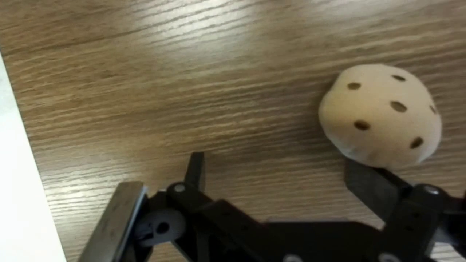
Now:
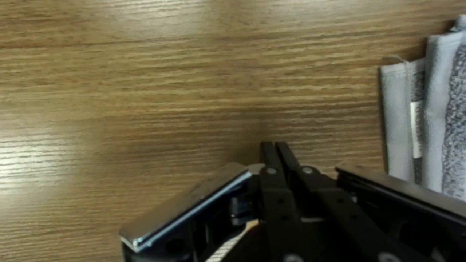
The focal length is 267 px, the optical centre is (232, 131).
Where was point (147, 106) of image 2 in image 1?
[212, 87]
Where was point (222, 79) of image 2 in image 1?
[293, 44]
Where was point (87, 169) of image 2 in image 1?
[153, 164]
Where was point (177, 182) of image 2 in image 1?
[250, 172]
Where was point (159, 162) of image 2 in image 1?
[228, 150]
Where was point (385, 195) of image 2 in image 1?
on the gripper
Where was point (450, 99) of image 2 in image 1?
out of view
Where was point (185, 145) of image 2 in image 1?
[257, 128]
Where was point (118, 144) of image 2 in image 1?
[183, 133]
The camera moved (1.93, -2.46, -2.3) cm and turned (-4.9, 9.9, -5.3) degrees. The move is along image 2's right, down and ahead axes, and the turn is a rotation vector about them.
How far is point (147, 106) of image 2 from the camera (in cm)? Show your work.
In image 1: (212, 87)
Lens distortion: small
Corrected for the turn = (212, 87) rotated by (4.9, -9.9, 5.3) degrees = (169, 58)
Shift in y = 58 - 106 = -48 px
Pixels from centre = 58 - 131 = -73 px
Depth = (focal length × move down - pixels from centre × move ahead) / shift = (267 × (-2.46) - (-73) × (-2.3)) / (-48) = (-656.82 - 167.9) / (-48) = -824.72 / (-48) = 17.2 cm
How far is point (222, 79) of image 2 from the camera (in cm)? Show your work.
In image 1: (293, 44)
Lens distortion: small
Corrected for the turn = (293, 44) rotated by (4.9, -9.9, 5.3) degrees = (256, 25)
Shift in y = 25 - 79 = -54 px
Pixels from centre = 25 - 131 = -106 px
Depth = (focal length × move down - pixels from centre × move ahead) / shift = (267 × (-2.46) - (-106) × (-2.3)) / (-54) = (-656.82 - 243.8) / (-54) = -900.62 / (-54) = 16.7 cm
